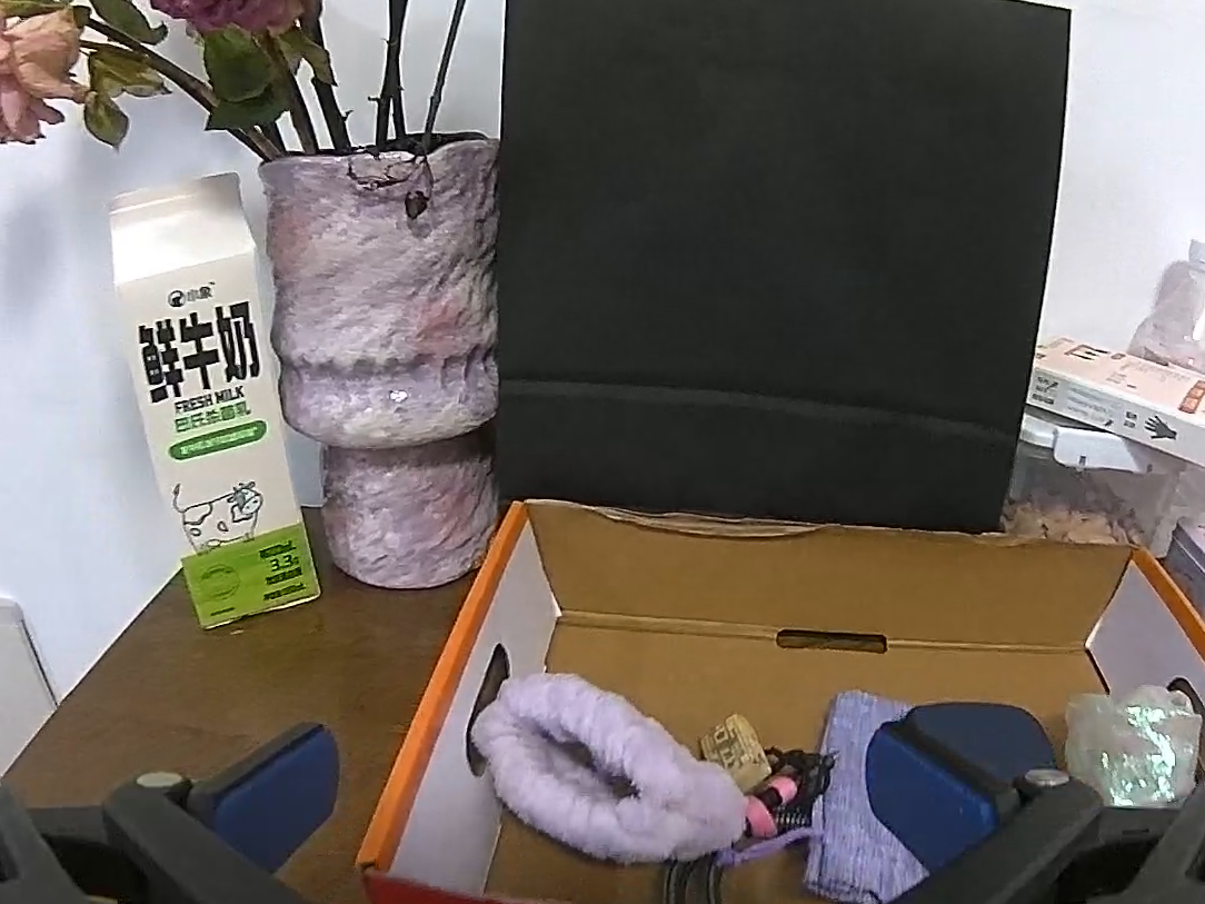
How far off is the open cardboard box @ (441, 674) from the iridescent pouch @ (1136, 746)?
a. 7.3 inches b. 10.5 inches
b
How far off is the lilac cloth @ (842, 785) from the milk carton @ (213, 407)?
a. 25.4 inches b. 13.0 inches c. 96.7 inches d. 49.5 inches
b
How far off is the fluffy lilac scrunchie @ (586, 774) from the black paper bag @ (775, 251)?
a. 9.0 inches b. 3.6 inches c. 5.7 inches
a
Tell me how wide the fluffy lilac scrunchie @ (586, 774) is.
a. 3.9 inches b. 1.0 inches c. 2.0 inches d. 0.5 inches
c
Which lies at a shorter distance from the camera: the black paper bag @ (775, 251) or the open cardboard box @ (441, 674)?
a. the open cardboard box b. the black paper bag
a
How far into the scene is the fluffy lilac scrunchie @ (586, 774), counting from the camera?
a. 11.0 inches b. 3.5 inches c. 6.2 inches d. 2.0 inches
a
